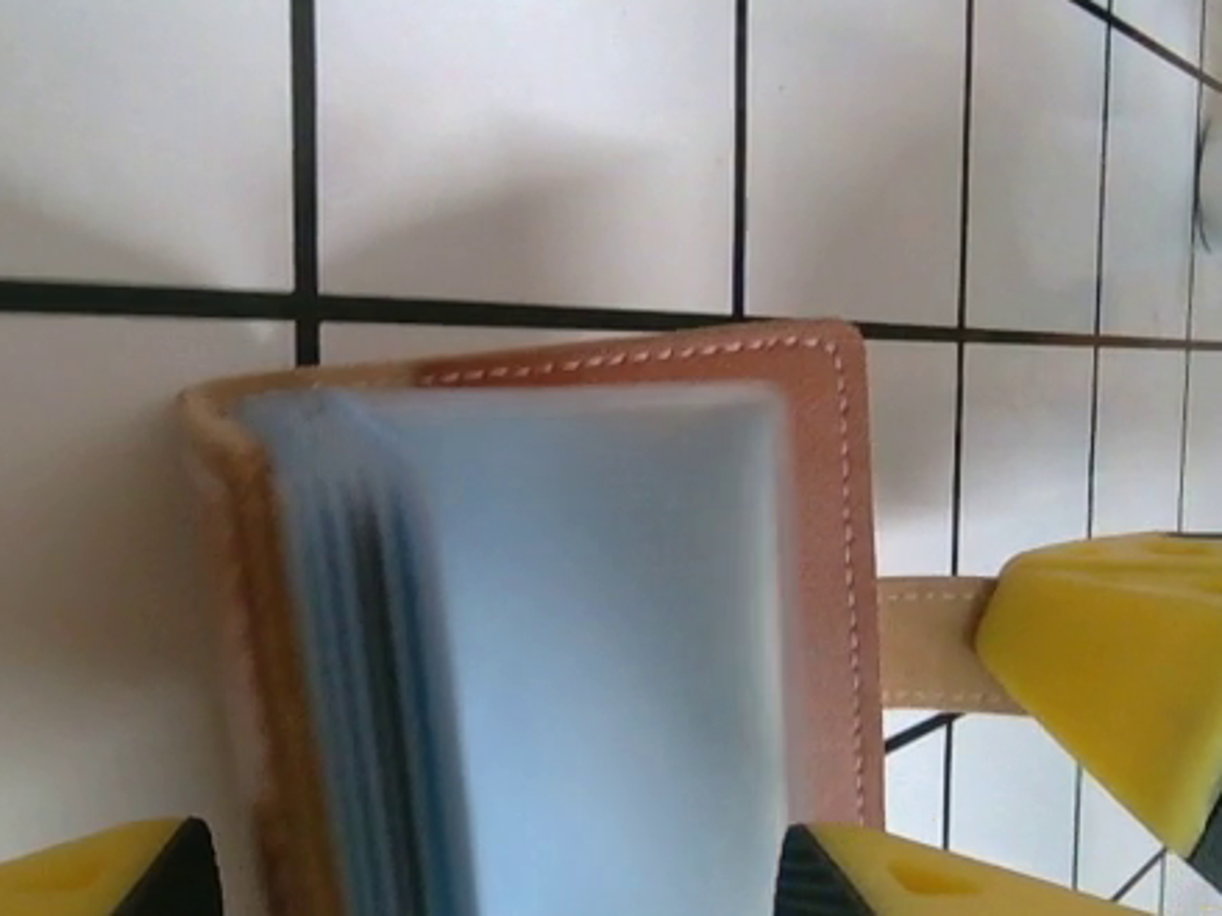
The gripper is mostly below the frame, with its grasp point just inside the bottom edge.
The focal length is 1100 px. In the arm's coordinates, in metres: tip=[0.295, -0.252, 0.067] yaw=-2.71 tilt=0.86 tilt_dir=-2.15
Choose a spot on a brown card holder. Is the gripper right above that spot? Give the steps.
Brown card holder: at (811, 360)
Where the gripper would land: (327, 801)
Error right in the picture ≈ 0.063 m
Error up in the picture ≈ 0.046 m
Picture right, in the arm's axes = (cos(yaw), sin(yaw)) = (cos(-2.71), sin(-2.71)) = (-0.908, -0.418)
Picture up, in the arm's axes = (-sin(yaw), cos(yaw)) = (0.418, -0.908)
Move = error right × picture right + error up × picture up = 0.063 × (-0.908, -0.418) + 0.046 × (0.418, -0.908) = (-0.038, -0.068) m
New position = tip + move = (0.295, -0.252) + (-0.038, -0.068) = (0.257, -0.320) m
Distance to move = √((-0.038)² + (-0.068)²) = 0.078 m
Lined up (within 0.02 m)? 0.078 ≥ 0.02, so no
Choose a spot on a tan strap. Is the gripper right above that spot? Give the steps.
Tan strap: at (928, 619)
Where the gripper would land: (327, 801)
Error right in the picture ≈ 0.101 m
Error up in the picture ≈ 0.007 m
Picture right, in the arm's axes = (cos(yaw), sin(yaw)) = (cos(-2.71), sin(-2.71)) = (-0.908, -0.418)
Picture up, in the arm's axes = (-sin(yaw), cos(yaw)) = (0.418, -0.908)
Move = error right × picture right + error up × picture up = 0.101 × (-0.908, -0.418) + 0.007 × (0.418, -0.908) = (-0.089, -0.049) m
New position = tip + move = (0.295, -0.252) + (-0.089, -0.049) = (0.206, -0.301) m
Distance to move = √((-0.089)² + (-0.049)²) = 0.102 m
Lined up (within 0.02 m)? 0.102 ≥ 0.02, so no
